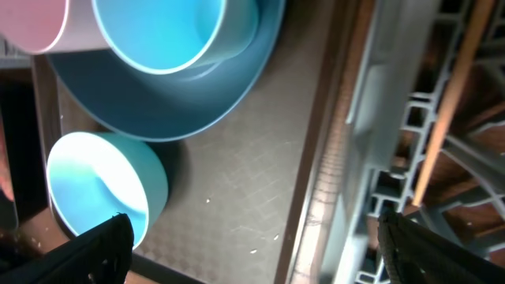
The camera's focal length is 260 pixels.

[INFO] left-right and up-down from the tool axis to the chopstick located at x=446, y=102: 116 mm right; 29 mm up
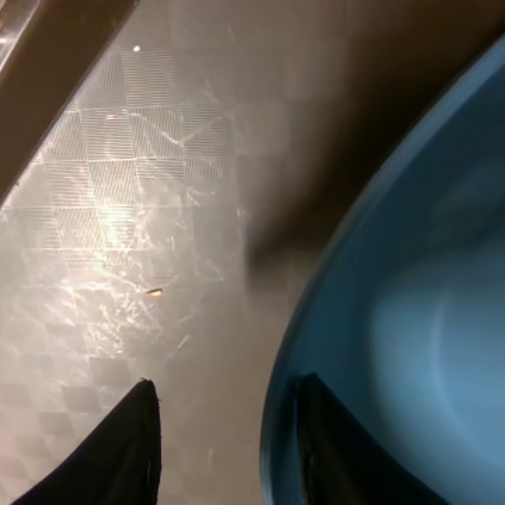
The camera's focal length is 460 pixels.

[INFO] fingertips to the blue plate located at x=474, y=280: 69 mm
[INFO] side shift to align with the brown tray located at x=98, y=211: 33 mm left
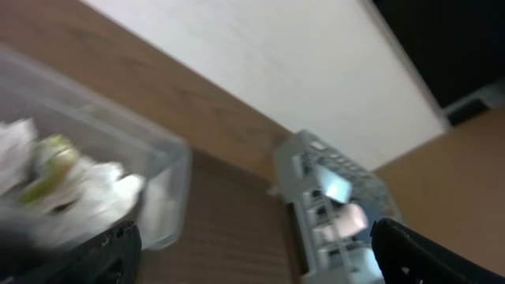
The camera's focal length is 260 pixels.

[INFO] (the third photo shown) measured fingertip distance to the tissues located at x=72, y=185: 239 mm
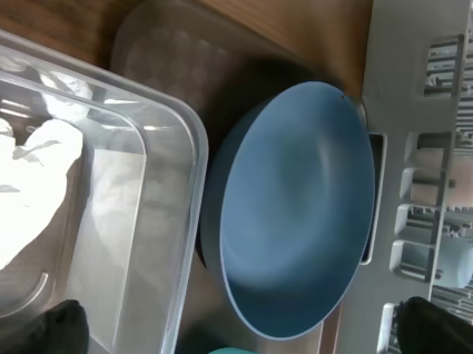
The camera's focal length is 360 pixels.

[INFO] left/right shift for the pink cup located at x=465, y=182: 263 mm right
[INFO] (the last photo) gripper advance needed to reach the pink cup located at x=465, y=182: 308 mm
